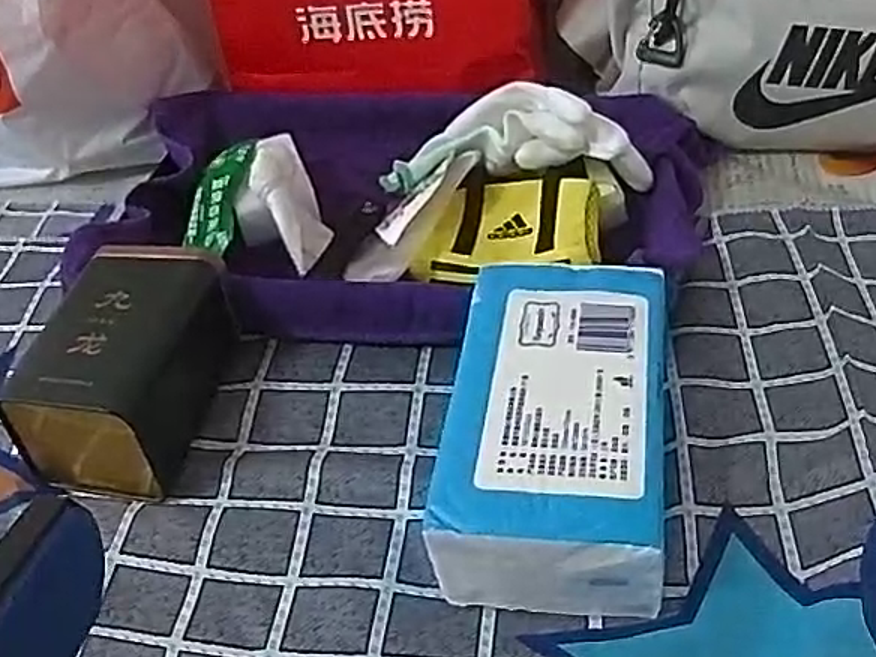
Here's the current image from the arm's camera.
### Image question: is the purple fabric tray near <353, 141> up or down from the blue tissue pack?
A. up
B. down
A

### Against the blue tissue pack, is the green packet farther from or nearer to the camera? Pick farther or closer.
A. farther
B. closer
A

### Is the blue tissue pack too wide to fit in the gripper, which opens to 4 centimeters?
A. Yes
B. No
A

### If the blue tissue pack were slid to the green packet, which way would it move in the image, down or up?
A. up
B. down
A

### If a person carried the purple fabric tray near <353, 141> to the blue tissue pack, would they be moving it farther from the camera or closer to the camera?
A. closer
B. farther
A

### To bring the blue tissue pack to the green packet, should the robot move it toward the left or the right side of the image?
A. left
B. right
A

